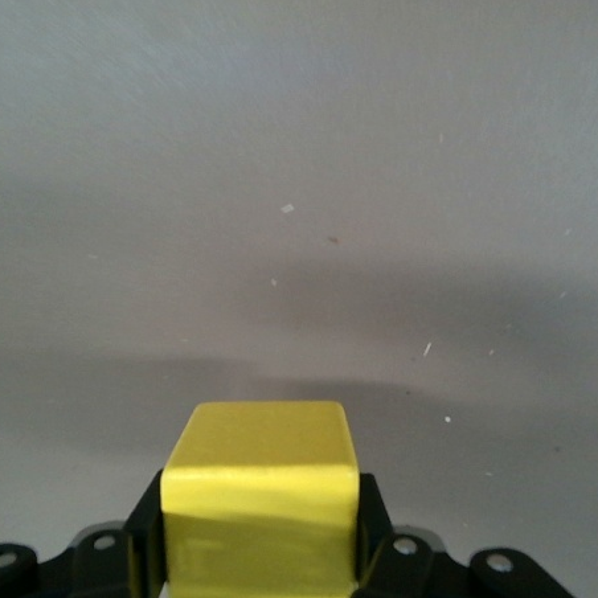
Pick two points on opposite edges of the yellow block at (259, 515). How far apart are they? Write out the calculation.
True size ~ 4.8 cm
Edges: (164, 515), (355, 515)
Size in pixels = 355 - 164 = 191 px
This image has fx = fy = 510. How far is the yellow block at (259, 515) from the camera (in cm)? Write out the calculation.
Depth = focal length * true size / size in pixels = 510 * 4.8 / 191 = 12.8 cm
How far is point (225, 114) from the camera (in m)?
0.20
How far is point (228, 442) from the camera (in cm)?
14.4
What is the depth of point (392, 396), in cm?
23.2
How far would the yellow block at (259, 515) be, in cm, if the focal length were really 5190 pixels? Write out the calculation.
Depth = focal length * true size / size in pixels = 5190 * 4.8 / 191 = 130.4 cm
